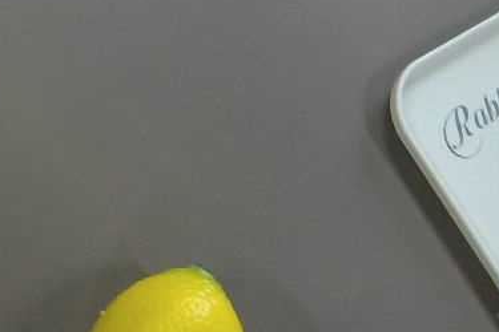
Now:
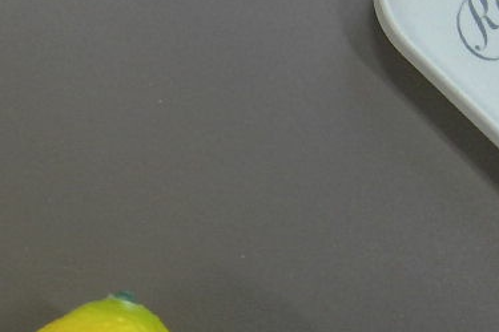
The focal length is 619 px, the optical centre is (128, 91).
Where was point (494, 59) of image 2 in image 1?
[464, 157]
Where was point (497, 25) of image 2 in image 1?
[471, 133]
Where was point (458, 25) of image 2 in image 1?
[444, 128]
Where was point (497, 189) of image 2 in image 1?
[447, 249]
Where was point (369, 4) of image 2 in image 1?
[386, 100]
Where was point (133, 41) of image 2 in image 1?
[218, 92]
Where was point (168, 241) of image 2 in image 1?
[220, 238]
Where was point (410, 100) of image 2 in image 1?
[401, 175]
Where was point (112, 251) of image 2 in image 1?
[181, 238]
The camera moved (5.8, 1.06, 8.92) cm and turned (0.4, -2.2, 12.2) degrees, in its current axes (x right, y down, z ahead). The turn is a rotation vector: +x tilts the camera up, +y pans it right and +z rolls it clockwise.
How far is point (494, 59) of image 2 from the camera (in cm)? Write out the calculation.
Same point in image 1: (464, 157)
Lens distortion: small
With the camera's turn undone = (464, 157) rotated by (-0.4, 2.2, -12.2) degrees = (502, 86)
Disparity in y = 86 - 59 = 27 px
Pixels from centre = 86 - 91 = -5 px
Depth = (focal length × move down - pixels from centre × move ahead) / disparity = (619 × 1.06 - (-5) × 8.92) / 27 = (656.14 - (-44.6)) / 27 = 700.74 / 27 = 26.0 cm
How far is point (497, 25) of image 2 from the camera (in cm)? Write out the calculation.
Same point in image 1: (471, 133)
Lens distortion: small
With the camera's turn undone = (471, 133) rotated by (-0.4, 2.2, -12.2) degrees = (504, 61)
Disparity in y = 61 - 25 = 36 px
Pixels from centre = 61 - 91 = -30 px
Depth = (focal length × move down - pixels from centre × move ahead) / disparity = (619 × 1.06 - (-30) × 8.92) / 36 = (656.14 - (-267.6)) / 36 = 923.74 / 36 = 25.7 cm
